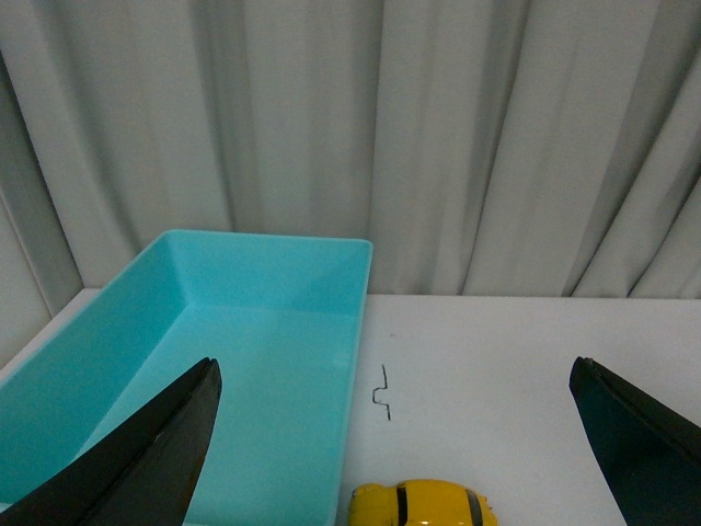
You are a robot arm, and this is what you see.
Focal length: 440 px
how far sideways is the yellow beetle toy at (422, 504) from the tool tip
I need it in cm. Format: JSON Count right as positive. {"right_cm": 4.2}
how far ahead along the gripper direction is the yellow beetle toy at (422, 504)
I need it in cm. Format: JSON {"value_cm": 10.3}
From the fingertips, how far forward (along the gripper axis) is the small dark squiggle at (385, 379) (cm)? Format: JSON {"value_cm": 26.0}
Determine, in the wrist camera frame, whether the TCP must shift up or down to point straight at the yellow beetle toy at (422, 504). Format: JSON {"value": "down"}
